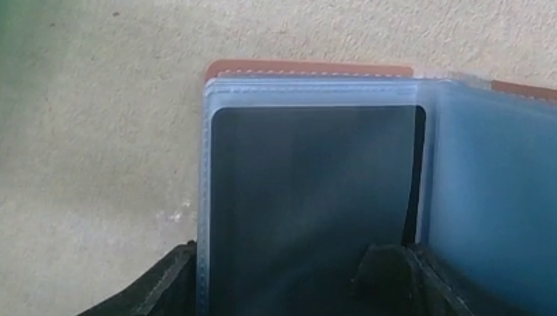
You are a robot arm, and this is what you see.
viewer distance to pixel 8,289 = 0.20 meters
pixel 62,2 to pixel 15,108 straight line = 0.04 meters
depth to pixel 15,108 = 0.19 meters
